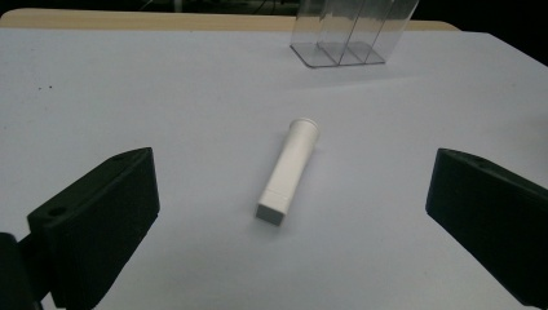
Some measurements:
(1) Do you think the holder at (x=349, y=32) or pixel (x=358, y=145) is closer to the camera?
Solution: pixel (x=358, y=145)
(2) Tell me how far it is between the holder at (x=349, y=32) and the tube at (x=288, y=168).
Solution: 217 mm
(3) Which has the larger distance to the camera, pixel (x=477, y=242) or the tube at (x=288, y=168)?
Solution: the tube at (x=288, y=168)
(4) For my depth test, please say which of pixel (x=248, y=29) and pixel (x=71, y=47) is the farther object.
Solution: pixel (x=248, y=29)
